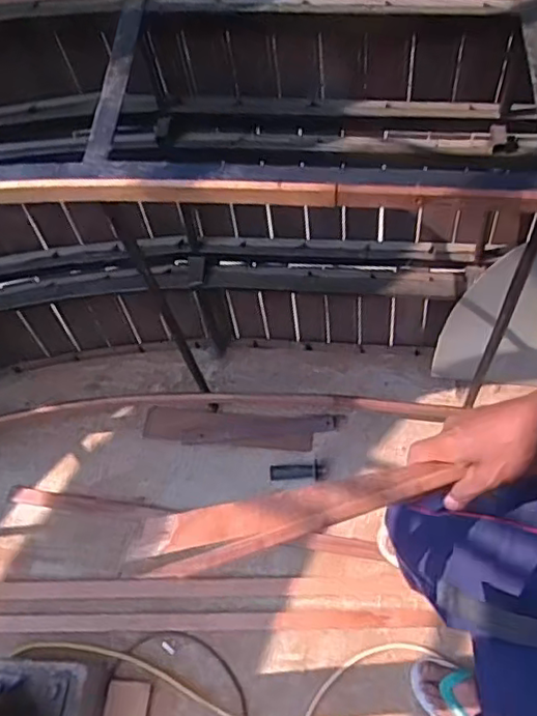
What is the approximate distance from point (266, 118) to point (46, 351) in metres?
0.83

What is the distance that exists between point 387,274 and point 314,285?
0.16m

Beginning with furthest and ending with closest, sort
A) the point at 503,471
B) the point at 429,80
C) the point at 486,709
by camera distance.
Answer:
the point at 429,80 > the point at 486,709 > the point at 503,471

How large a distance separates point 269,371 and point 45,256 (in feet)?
1.85

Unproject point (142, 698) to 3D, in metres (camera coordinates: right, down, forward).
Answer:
(-0.232, 0.635, 1.299)

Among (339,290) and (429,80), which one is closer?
(429,80)

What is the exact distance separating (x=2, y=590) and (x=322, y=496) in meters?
1.05

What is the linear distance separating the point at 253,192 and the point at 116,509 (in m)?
0.90

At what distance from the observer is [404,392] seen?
59.61 inches

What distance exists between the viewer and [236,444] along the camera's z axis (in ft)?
4.94

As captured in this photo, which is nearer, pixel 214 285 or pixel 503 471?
pixel 503 471

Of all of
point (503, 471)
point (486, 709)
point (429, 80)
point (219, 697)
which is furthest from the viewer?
point (219, 697)

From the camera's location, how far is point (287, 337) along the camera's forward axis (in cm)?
157.5

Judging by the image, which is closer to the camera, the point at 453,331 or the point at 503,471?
the point at 503,471

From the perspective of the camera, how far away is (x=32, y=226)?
1.37 meters

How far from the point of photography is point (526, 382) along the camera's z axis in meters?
1.46

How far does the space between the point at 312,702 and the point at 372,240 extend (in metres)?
0.91

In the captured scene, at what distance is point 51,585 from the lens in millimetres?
1418

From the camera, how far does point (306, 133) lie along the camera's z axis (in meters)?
1.15

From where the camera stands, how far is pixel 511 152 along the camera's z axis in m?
1.10

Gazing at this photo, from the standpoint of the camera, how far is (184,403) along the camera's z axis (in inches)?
60.55

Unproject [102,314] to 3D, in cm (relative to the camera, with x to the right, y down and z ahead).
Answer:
(-39.6, -11.2, 157.3)

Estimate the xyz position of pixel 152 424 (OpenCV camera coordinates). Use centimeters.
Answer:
(-26.4, 14.6, 153.8)
